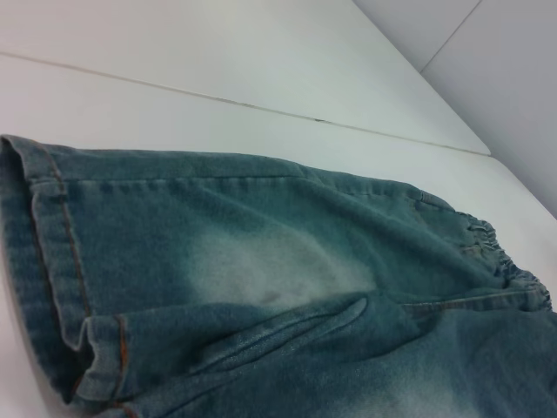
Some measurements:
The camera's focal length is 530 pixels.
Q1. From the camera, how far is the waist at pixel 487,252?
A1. The camera is 55.6 centimeters from the waist at pixel 487,252.

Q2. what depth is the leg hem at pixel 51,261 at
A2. The depth is 27.1 centimeters.

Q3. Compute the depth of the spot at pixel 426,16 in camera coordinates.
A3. Its depth is about 105.4 centimeters.

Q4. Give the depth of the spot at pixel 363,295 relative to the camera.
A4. Around 37.3 centimeters.

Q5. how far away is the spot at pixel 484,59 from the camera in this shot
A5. 97.5 centimeters from the camera.

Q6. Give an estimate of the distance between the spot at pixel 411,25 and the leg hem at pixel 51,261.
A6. Looks like 98.5 centimeters.

